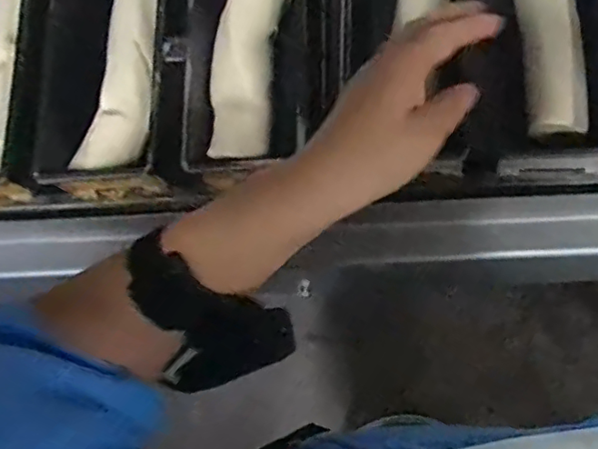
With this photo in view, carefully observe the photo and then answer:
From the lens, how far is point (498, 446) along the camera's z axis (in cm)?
53.0

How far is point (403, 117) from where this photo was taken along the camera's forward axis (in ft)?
1.06

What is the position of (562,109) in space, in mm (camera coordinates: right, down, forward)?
(201, -88, 412)

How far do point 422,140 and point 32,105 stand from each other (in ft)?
1.08

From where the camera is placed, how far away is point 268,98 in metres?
0.49

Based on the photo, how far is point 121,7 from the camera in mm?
538

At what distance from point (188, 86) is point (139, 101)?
5.7 cm

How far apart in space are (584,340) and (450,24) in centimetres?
94.0

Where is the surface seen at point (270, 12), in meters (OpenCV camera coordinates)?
(-0.016, -0.175, 0.509)

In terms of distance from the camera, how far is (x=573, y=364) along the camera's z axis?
42.33 inches

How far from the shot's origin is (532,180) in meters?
0.43

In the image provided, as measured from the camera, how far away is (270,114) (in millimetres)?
494

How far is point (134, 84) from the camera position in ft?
1.71

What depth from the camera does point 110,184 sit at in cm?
50.1

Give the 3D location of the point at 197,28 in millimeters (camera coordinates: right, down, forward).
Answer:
(-72, -154, 498)
